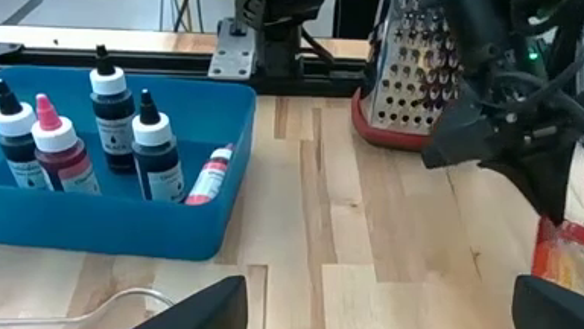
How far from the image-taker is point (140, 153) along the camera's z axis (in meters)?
0.391

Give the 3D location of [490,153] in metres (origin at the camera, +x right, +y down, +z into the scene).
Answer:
(0.139, -0.008, 0.335)

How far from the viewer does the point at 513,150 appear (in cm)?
35.7

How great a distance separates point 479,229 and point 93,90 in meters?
0.362

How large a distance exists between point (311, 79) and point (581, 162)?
33.1 centimetres

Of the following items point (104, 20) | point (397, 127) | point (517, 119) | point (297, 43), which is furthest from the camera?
point (104, 20)

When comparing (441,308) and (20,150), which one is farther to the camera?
(20,150)

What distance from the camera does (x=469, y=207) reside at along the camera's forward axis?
458mm

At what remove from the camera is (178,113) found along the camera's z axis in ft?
1.722

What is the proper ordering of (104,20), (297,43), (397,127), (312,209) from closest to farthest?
(312,209) → (397,127) → (297,43) → (104,20)

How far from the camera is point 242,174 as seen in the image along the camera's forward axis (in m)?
0.480

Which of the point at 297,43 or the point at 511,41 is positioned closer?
the point at 511,41

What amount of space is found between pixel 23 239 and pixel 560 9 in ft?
1.421

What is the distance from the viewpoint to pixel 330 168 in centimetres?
50.5

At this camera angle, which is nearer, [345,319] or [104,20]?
[345,319]

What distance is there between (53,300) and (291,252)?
7.09 inches

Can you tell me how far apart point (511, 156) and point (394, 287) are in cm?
13.7

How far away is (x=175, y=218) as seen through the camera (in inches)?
14.47

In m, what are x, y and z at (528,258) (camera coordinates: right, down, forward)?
(0.206, 0.081, 0.406)

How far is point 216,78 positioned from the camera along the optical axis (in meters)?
0.614

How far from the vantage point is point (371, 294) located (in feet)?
1.226

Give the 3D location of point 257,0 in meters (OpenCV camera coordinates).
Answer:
(-0.036, -0.179, 0.564)

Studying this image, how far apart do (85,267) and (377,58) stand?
33.0 cm
